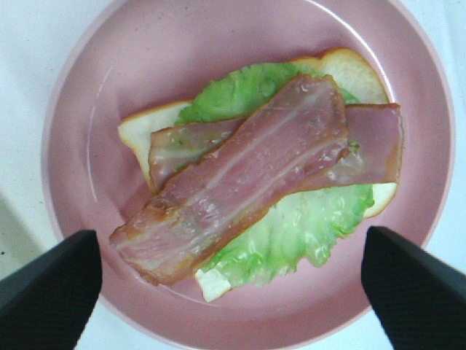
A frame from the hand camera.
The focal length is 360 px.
**Question:** lateral/vertical alignment correction for the bacon at [293, 138]
A) 3.1 centimetres to the left; 2.0 centimetres up
B) 3.1 centimetres to the right; 2.0 centimetres up
**Answer:** B) 3.1 centimetres to the right; 2.0 centimetres up

**Question:** does the gripper need to shift left to line up with the pink plate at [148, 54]
A) Yes
B) No
**Answer:** A) Yes

**Question:** on the wrist cam picture how far up or down is the pink plate from where the fingers aim
A) 5.7 centimetres up
B) 5.7 centimetres down
**Answer:** A) 5.7 centimetres up

